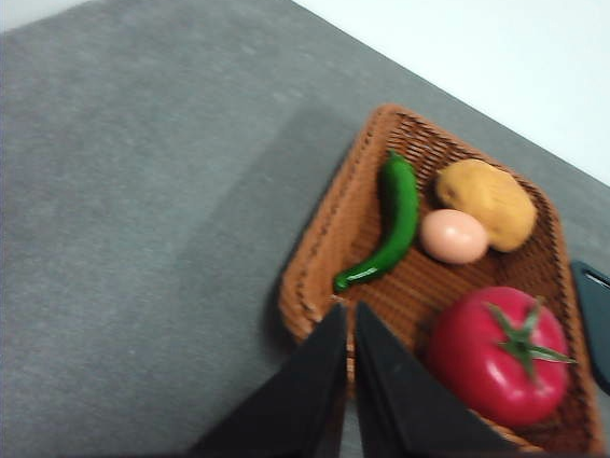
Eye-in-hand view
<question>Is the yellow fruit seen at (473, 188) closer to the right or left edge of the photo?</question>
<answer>Right</answer>
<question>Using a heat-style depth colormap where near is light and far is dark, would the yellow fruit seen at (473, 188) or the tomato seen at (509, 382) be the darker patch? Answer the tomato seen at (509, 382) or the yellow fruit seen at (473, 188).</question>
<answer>The yellow fruit</answer>
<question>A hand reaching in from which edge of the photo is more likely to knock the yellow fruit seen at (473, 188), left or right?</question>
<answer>Right</answer>
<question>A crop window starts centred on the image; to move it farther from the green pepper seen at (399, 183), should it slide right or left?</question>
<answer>Left</answer>
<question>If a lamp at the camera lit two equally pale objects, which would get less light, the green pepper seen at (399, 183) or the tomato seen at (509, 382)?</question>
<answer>The green pepper</answer>
